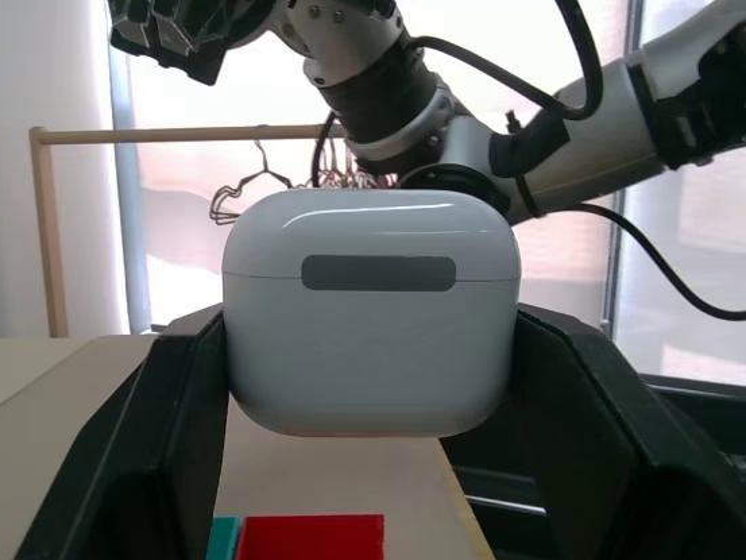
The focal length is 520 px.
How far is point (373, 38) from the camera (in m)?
0.260
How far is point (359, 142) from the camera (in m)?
0.312
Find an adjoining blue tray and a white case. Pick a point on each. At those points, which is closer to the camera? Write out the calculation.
Adjoining blue tray: pixel (225, 526), depth ~ 26.1 cm
White case: pixel (373, 298), depth ~ 8.7 cm
Depths: 8.7 < 26.1
Closer to the camera: white case
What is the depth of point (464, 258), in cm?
8.5
